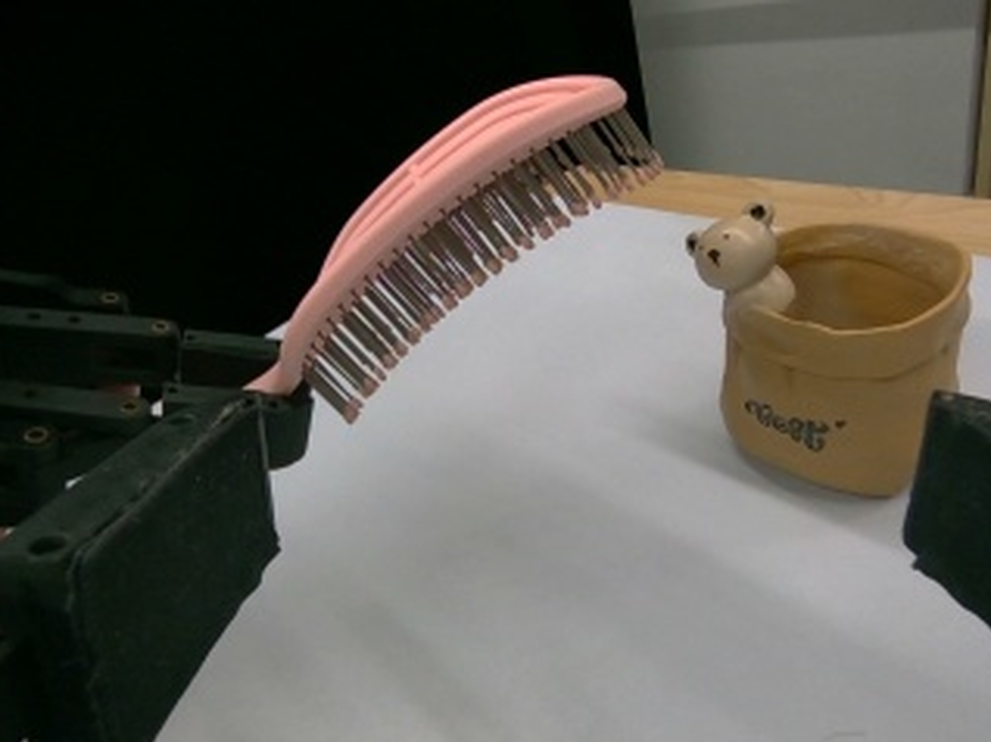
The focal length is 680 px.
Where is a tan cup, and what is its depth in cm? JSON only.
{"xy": [839, 366], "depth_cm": 21.4}
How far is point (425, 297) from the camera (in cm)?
18.1
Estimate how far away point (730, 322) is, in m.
0.242
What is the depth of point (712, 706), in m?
0.206
